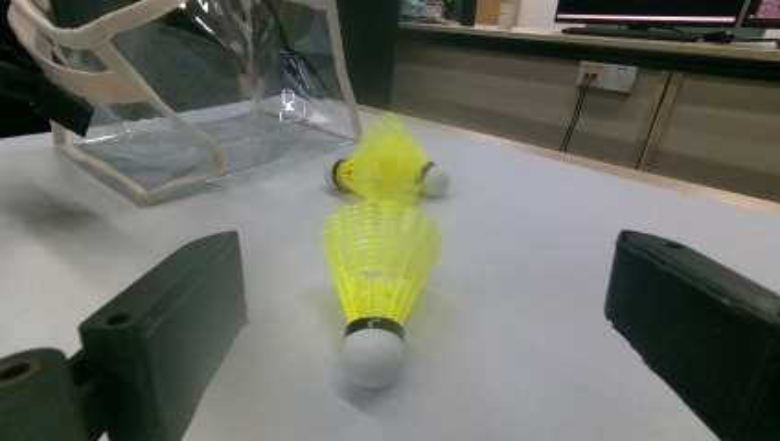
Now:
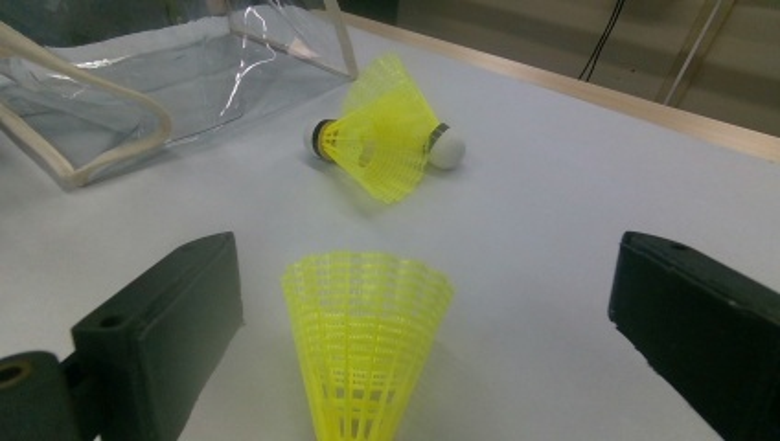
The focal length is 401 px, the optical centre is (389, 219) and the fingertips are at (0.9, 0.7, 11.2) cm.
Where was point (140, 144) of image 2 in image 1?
[198, 176]
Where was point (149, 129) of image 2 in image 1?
[205, 166]
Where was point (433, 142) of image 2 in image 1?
[424, 174]
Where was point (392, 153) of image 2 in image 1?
[393, 183]
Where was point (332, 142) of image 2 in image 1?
[347, 172]
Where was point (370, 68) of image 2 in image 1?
[373, 122]
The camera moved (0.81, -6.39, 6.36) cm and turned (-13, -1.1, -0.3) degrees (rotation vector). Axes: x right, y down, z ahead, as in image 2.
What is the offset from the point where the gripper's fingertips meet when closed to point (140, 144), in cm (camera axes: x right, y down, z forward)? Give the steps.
Match in image 1: (198, 176)
Lens distortion: small
Without the rotation = (198, 176) rotated by (13, 1.1, 0.3) degrees = (198, 80)
Parallax in y = 80 - 144 = -64 px
Pixels from centre = 80 - 219 = -139 px
Depth = (focal length · move down - pixels from centre · move ahead) / parallax = (401 · (-6.39) - (-139) · 6.36) / (-64) = (-2562.39 - (-884.04)) / (-64) = -1678.35 / (-64) = 26.2 cm
Right of the camera ≈ -16.4 cm
Down from the camera ≈ -5.0 cm
From the fingertips = (right, down, depth) - fingertips = (-16.4, -5.0, 26.2) - (0.9, 0.7, 11.2) = (-17.3, -5.7, 15.0) cm
Would closing now pinch that exact spot? no
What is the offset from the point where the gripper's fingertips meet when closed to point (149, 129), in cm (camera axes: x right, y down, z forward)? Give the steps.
Match in image 1: (205, 166)
Lens distortion: small
Without the rotation = (205, 166) rotated by (13, 1.1, 0.3) degrees = (204, 69)
Parallax in y = 69 - 129 = -60 px
Pixels from centre = 69 - 219 = -150 px
Depth = (focal length · move down - pixels from centre · move ahead) / parallax = (401 · (-6.39) - (-150) · 6.36) / (-60) = (-2562.39 - (-954)) / (-60) = -1608.39 / (-60) = 26.8 cm
Right of the camera = (x - centre x) · depth / focal length = (149 - 389) · 26.8 / 401 = -16.0 cm
Down from the camera = (y - centre y) · depth / focal length = (129 - 219) · 26.8 / 401 = -6.0 cm
From the fingertips = (right, down, depth) - fingertips = (-16.0, -6.0, 26.8) - (0.9, 0.7, 11.2) = (-16.9, -6.7, 15.6) cm
Would closing now pinch that exact spot? no
